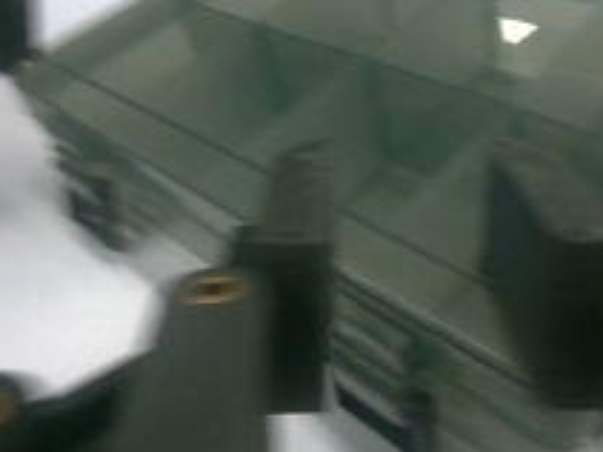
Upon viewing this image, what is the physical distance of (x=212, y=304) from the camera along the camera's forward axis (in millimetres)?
73

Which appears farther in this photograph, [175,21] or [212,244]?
[175,21]

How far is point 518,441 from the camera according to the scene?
0.372 feet

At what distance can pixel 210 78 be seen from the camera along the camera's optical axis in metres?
0.197

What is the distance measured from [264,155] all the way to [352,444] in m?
0.069

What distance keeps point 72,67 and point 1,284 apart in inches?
2.86

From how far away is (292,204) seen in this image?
0.088m

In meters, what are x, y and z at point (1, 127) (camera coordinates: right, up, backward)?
(-0.127, 0.043, -0.279)

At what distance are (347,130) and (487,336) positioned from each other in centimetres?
9.2

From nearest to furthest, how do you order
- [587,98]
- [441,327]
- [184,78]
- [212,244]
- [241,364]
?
[241,364] < [441,327] < [587,98] < [212,244] < [184,78]

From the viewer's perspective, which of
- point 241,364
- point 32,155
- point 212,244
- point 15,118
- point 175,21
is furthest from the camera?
point 15,118

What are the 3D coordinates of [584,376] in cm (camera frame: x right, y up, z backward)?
(3.5, -1.9, -7.5)

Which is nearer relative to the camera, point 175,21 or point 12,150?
point 175,21

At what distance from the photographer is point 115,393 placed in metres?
0.068

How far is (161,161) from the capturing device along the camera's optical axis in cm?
15.6

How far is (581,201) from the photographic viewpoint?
7.8cm

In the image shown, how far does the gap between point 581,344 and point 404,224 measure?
0.177 ft

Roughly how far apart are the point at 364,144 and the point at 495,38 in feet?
0.230

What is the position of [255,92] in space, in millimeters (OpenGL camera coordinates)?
(-15, 45, -209)

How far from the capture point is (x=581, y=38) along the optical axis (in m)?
0.157

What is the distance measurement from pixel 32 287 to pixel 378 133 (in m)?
0.118

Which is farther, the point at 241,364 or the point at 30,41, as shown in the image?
the point at 30,41

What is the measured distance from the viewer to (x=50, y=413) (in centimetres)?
6.3
